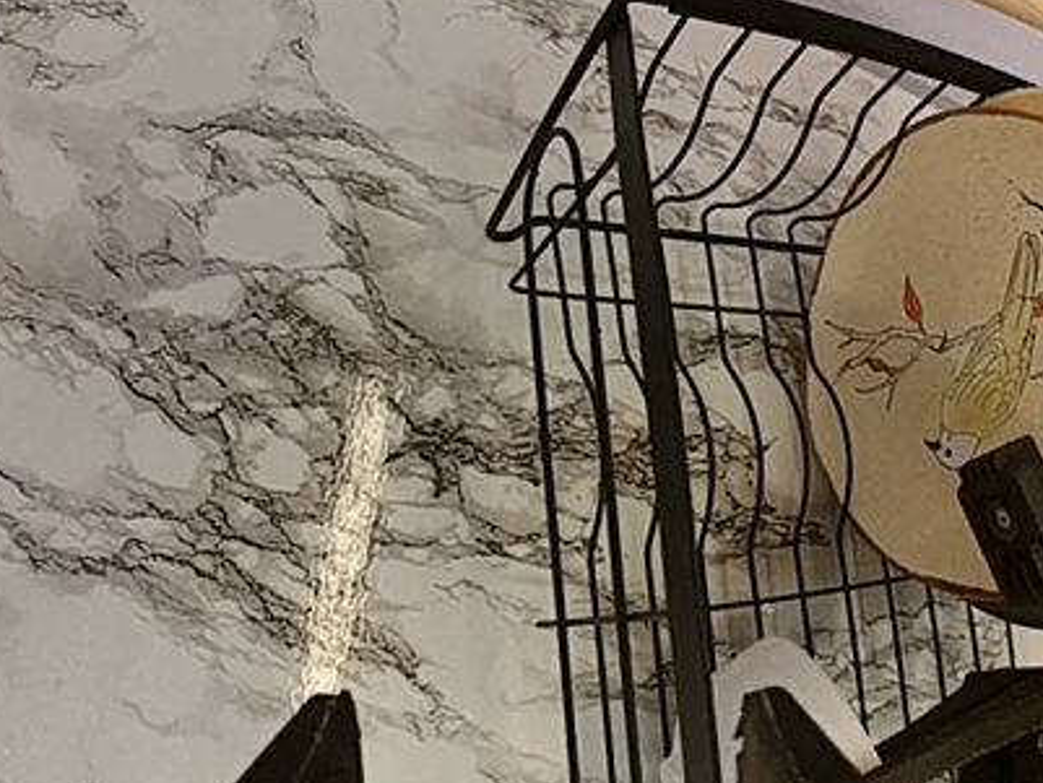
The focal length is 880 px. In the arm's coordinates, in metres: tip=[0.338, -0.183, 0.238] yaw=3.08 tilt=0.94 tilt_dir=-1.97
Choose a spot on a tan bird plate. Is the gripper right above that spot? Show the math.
Tan bird plate: at (997, 292)
Where the gripper would land: (291, 686)
Offset right in the picture: about 0.238 m
Offset up in the picture: about 0.137 m
Picture right, in the arm's axes = (cos(yaw), sin(yaw)) = (cos(3.08), sin(3.08)) = (-0.998, 0.062)
Picture up, in the arm's axes = (-sin(yaw), cos(yaw)) = (-0.062, -0.998)
Move = offset right * picture right + offset up * picture up = 0.238 * (-0.998, 0.062) + 0.137 * (-0.062, -0.998) = (-0.246, -0.122) m
Target = tip + move = (0.338, -0.183) + (-0.246, -0.122) = (0.092, -0.305) m
Distance to move = sqrt((-0.246)^2 + (-0.122)^2) = 0.275 m
Lined up (within 0.02 m)? 0.275 >= 0.02, so no
